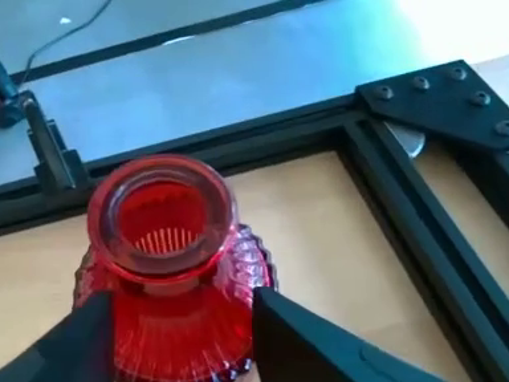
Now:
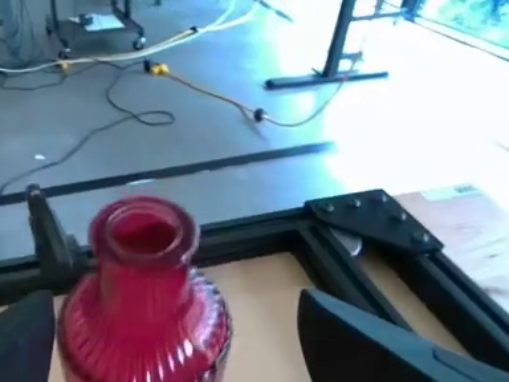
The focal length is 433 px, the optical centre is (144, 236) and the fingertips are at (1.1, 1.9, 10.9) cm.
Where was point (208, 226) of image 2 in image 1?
[236, 127]
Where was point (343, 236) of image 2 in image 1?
[402, 132]
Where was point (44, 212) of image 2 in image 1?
[40, 127]
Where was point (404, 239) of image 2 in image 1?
[483, 132]
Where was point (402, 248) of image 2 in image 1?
[477, 144]
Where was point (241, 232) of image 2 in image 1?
[273, 134]
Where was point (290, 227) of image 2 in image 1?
[334, 123]
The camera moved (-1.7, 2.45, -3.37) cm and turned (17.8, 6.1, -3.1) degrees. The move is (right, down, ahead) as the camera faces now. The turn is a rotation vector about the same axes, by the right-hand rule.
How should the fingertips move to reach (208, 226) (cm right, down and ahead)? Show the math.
Match in image 1: (236, 127)
Lens distortion: small
With the camera's turn undone = (236, 127) rotated by (-17.8, -6.1, 3.1) degrees = (189, 268)
Disparity in y = 268 - 226 = 42 px
Pixels from centre = 268 - 236 = 32 px
Depth = (focal length * move down - pixels from centre * move ahead) / disparity = (433 * 2.45 - 32 * (-3.37)) / 42 = (1060.85 - (-107.84)) / 42 = 1168.69 / 42 = 27.8 cm
Right of the camera = (x - centre x) * depth / focal length = (208 - 144) * 27.8 / 433 = 4.1 cm
Down from the camera = (y - centre y) * depth / focal length = (226 - 236) * 27.8 / 433 = -0.6 cm
From the fingertips = (right, down, depth) - fingertips = (4.1, -0.6, 27.8) - (1.1, 1.9, 10.9) = (3.0, -2.5, 16.9) cm
Is that point where the fingertips would close? no
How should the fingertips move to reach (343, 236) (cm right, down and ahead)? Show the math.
Match in image 1: (402, 132)
Lens distortion: small
With the camera's turn undone = (402, 132) rotated by (-17.8, -6.1, 3.1) degrees = (340, 282)
Disparity in y = 282 - 236 = 46 px
Pixels from centre = 282 - 236 = 46 px
Depth = (focal length * move down - pixels from centre * move ahead) / disparity = (433 * 2.45 - 46 * (-3.37)) / 46 = (1060.85 - (-155.02)) / 46 = 1215.87 / 46 = 26.4 cm
Right of the camera = (x - centre x) * depth / focal length = (343 - 144) * 26.4 / 433 = 12.1 cm
Down from the camera = (y - centre y) * depth / focal length = (236 - 236) * 26.4 / 433 = 0.0 cm
From the fingertips = (right, down, depth) - fingertips = (12.1, 0.0, 26.4) - (1.1, 1.9, 10.9) = (11.0, -1.9, 15.5) cm
Is that point where the fingertips would close? no
